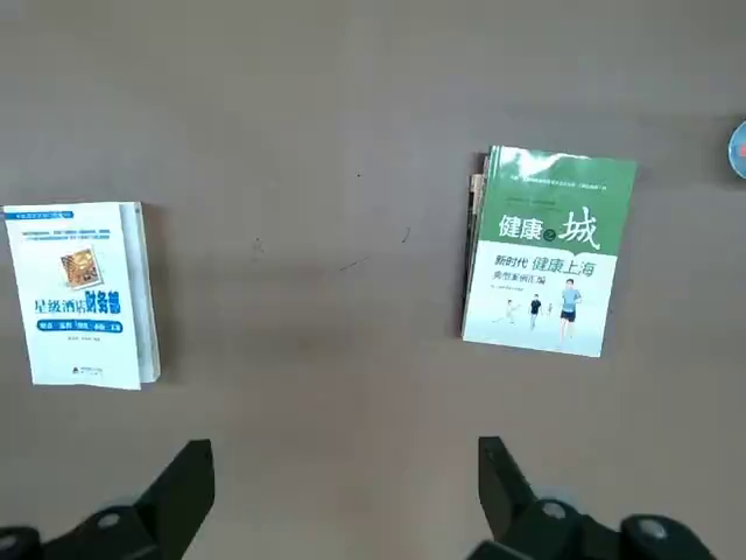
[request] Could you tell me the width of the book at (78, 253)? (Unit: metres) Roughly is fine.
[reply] About 0.16 m.
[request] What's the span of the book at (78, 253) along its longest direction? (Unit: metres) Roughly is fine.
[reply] About 0.23 m.
